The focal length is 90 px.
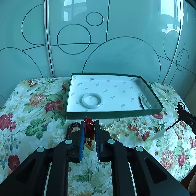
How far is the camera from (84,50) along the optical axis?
0.38m

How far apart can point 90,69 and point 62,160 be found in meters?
0.43

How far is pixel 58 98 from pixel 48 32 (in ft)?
0.96

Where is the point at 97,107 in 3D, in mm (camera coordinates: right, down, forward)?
(0, 29, 288)

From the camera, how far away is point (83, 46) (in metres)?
0.36

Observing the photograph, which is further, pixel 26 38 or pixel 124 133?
pixel 26 38

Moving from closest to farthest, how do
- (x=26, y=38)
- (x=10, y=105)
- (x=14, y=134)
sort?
1. (x=14, y=134)
2. (x=10, y=105)
3. (x=26, y=38)

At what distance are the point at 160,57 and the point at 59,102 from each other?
0.57m

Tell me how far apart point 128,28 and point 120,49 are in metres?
0.11

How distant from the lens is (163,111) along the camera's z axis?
30.9cm

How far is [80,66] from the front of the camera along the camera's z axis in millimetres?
428

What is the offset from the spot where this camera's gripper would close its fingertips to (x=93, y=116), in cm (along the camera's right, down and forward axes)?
(-0.1, 1.1, 11.7)

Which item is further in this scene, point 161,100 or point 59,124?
point 161,100

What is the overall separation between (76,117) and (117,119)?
0.12m

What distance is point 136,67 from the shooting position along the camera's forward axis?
45.6cm

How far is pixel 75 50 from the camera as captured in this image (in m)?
0.37

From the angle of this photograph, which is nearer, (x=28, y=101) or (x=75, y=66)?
(x=28, y=101)

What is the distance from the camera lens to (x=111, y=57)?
41.1 cm

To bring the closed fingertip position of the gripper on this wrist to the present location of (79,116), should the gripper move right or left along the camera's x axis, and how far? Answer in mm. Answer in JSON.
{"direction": "left", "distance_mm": 38}

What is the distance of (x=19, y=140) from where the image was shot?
16.8 centimetres

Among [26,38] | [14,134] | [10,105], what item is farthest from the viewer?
[26,38]

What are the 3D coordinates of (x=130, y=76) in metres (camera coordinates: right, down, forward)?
(0.156, -0.101, 0.417)

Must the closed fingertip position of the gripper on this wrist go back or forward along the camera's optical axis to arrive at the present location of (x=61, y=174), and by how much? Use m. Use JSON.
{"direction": "back", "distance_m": 0.090}

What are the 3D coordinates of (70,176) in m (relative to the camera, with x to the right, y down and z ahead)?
(-0.054, 0.167, 0.137)

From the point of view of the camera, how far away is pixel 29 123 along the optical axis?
212 mm

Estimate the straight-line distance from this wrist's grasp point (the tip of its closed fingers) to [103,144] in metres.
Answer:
0.06

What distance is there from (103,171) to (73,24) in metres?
0.49
